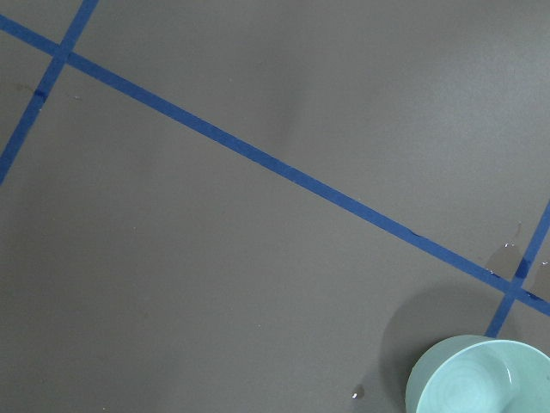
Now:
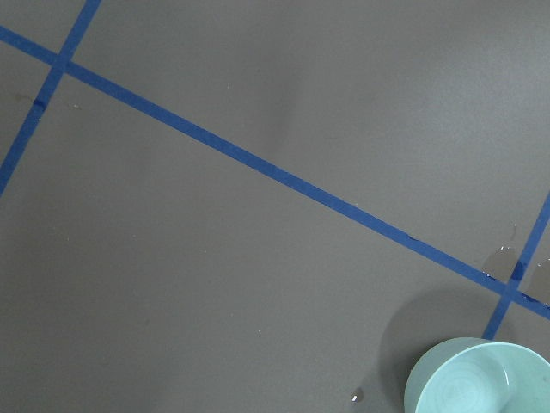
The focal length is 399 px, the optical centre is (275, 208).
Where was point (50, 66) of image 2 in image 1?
[51, 57]
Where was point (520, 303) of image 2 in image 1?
[524, 301]
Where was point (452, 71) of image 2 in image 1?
[457, 66]
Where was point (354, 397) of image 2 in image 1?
[354, 395]
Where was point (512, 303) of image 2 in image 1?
[516, 301]
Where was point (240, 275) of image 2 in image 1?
[240, 270]
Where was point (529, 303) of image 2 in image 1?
[533, 301]
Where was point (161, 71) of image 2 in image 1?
[163, 63]
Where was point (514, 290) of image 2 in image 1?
[518, 288]
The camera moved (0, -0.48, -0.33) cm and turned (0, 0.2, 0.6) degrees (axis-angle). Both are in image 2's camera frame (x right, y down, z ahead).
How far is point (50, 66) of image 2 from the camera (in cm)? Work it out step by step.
In image 1: (51, 57)
Lens distortion: small
Corrected for the turn = (51, 57) rotated by (0, -0.2, -0.6) degrees = (48, 59)
Parallax in y = 59 - 66 = -7 px, too small to triangulate
Estimated depth ≈ 30.6 cm
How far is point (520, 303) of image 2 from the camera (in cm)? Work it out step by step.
In image 1: (524, 301)
Lens distortion: small
Corrected for the turn = (524, 301) rotated by (0, -0.2, -0.6) degrees = (523, 298)
Parallax in y = 298 - 303 = -5 px, too small to triangulate
Estimated depth ≈ 33.3 cm
